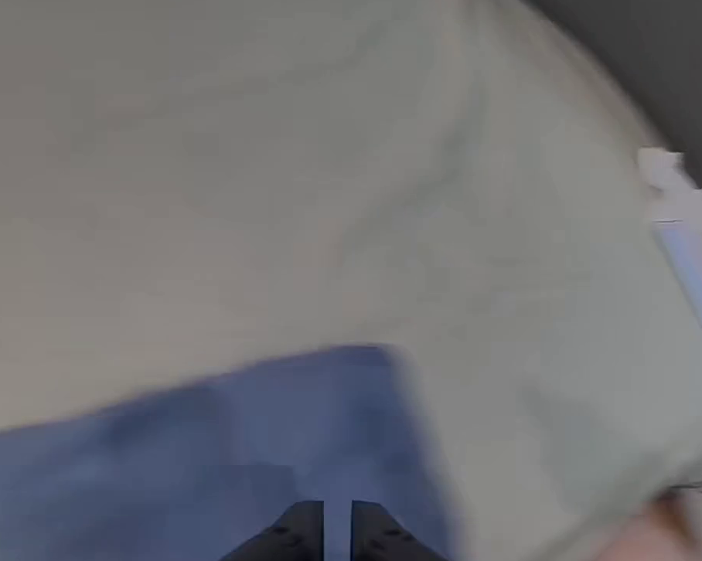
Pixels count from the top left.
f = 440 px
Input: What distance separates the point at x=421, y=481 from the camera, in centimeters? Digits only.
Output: 24.3
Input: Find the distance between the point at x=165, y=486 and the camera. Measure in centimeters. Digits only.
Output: 19.9
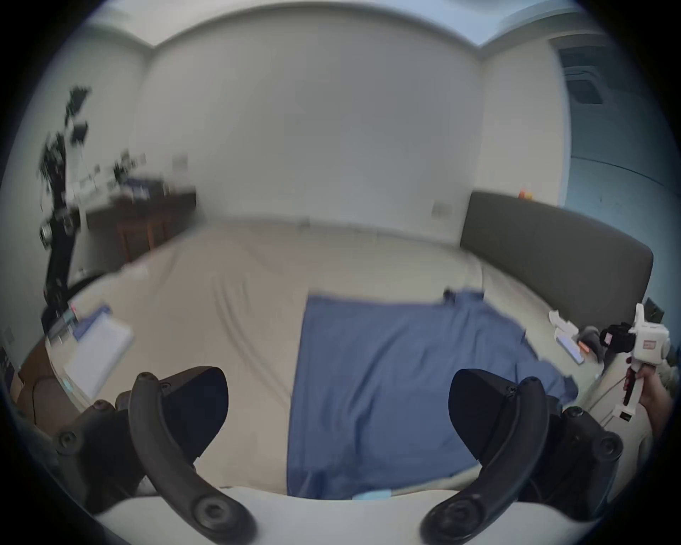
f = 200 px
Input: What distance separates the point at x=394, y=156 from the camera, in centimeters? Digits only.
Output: 127.9
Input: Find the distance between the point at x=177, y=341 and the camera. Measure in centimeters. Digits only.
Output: 32.0
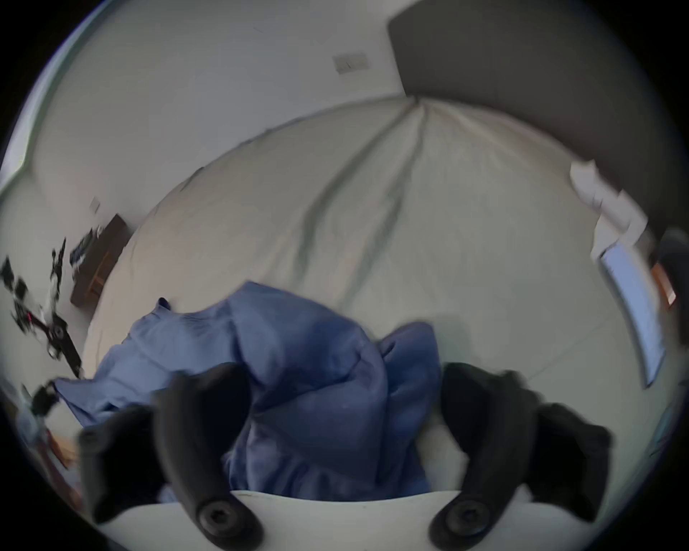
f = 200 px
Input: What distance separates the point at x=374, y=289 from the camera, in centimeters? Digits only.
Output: 16.3
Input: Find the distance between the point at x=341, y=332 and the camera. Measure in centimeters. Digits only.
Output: 16.8
